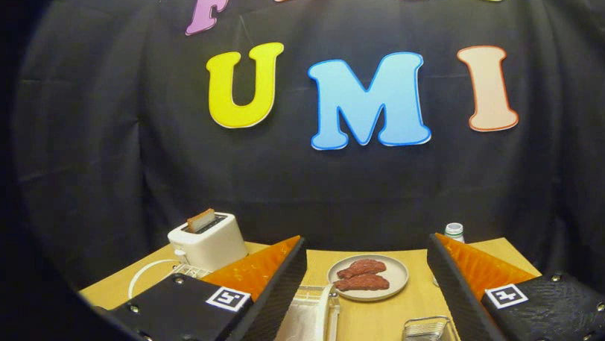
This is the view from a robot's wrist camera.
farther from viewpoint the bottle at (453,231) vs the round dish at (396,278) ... the round dish
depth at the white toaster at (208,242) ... 562 millimeters
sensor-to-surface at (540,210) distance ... 506 millimeters
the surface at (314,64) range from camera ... 662 millimeters
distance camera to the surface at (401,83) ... 590 millimeters
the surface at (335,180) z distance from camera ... 705 millimeters
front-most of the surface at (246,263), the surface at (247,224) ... the surface at (246,263)
